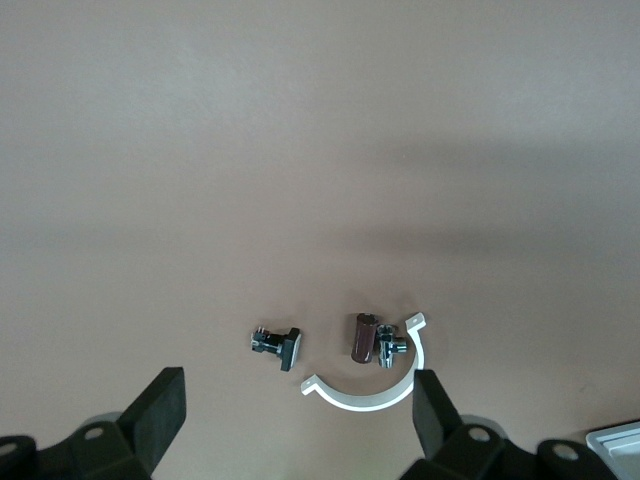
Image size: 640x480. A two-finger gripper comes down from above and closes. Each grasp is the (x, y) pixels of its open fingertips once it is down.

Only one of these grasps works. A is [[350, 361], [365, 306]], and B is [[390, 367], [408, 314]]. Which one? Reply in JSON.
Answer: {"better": "A", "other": "blocked"}

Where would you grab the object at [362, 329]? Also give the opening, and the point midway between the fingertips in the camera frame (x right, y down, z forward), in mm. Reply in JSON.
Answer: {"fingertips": [[371, 365], [380, 311]], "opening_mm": 85, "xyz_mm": [72, 130, 531]}

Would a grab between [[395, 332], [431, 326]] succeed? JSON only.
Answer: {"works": true}

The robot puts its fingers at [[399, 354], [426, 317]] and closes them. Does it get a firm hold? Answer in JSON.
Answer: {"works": false, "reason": "slips"}

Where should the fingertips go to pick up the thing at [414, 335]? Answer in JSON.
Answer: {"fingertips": [[405, 342], [426, 338]]}

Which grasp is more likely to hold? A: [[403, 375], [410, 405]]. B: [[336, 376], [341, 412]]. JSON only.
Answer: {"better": "B", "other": "off_balance"}

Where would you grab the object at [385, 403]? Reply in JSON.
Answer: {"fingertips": [[352, 412], [354, 385]]}

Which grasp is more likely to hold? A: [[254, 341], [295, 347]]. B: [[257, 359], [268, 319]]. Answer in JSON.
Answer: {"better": "B", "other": "too_narrow"}

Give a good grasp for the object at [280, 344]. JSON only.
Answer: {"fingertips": [[275, 328], [277, 366]]}

